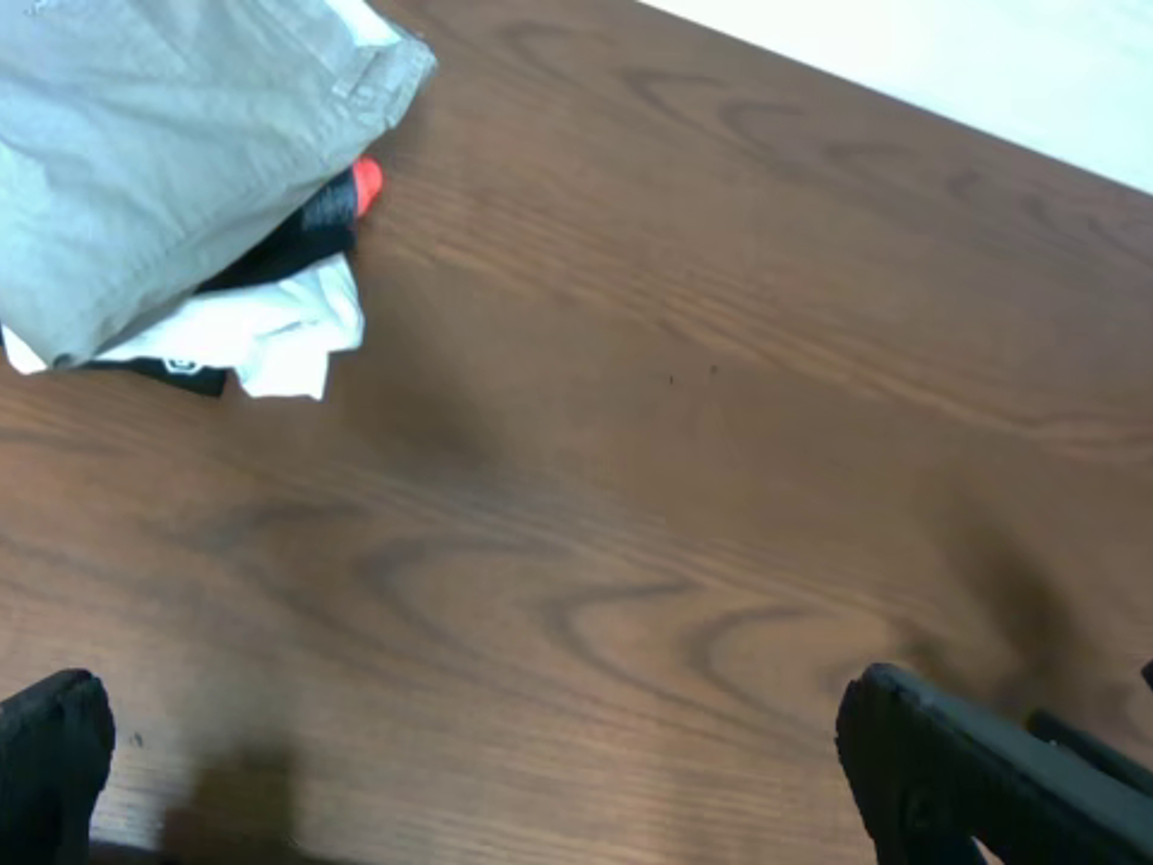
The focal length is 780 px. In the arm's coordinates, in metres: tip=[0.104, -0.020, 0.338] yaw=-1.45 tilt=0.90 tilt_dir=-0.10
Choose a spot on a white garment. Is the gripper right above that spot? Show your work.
White garment: pixel (263, 332)
Going straight down, the gripper lands at: (291, 753)
Offset right in the image ≈ -0.042 m
Offset up in the image ≈ 0.218 m
Image right, in the arm's axes = (cos(yaw), sin(yaw)) = (cos(-1.45), sin(-1.45)) = (0.121, -0.993)
Image up, in the arm's axes = (-sin(yaw), cos(yaw)) = (0.993, 0.121)
Move = offset right × image right + offset up × image up = -0.042 × (0.121, -0.993) + 0.218 × (0.993, 0.121) = (0.211, 0.068) m
New position = tip + move = (0.104, -0.020) + (0.211, 0.068) = (0.315, 0.048) m
Length of the move = √(0.211² + 0.068²) = 0.222 m
Lined up (within 0.02 m)? 0.222 ≥ 0.02, so no
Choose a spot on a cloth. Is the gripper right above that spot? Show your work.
Cloth: pixel (106, 133)
Going straight down, the gripper lands at: (291, 753)
Offset right in the image ≈ -0.114 m
Offset up in the image ≈ 0.241 m
Image right, in the arm's axes = (cos(yaw), sin(yaw)) = (cos(-1.45), sin(-1.45)) = (0.121, -0.993)
Image up, in the arm's axes = (-sin(yaw), cos(yaw)) = (0.993, 0.121)
Move = offset right × image right + offset up × image up = -0.114 × (0.121, -0.993) + 0.241 × (0.993, 0.121) = (0.226, 0.142) m
New position = tip + move = (0.104, -0.020) + (0.226, 0.142) = (0.330, 0.122) m
Length of the move = √(0.226² + 0.142²) = 0.267 m
Lined up (within 0.02 m)? 0.267 ≥ 0.02, so no
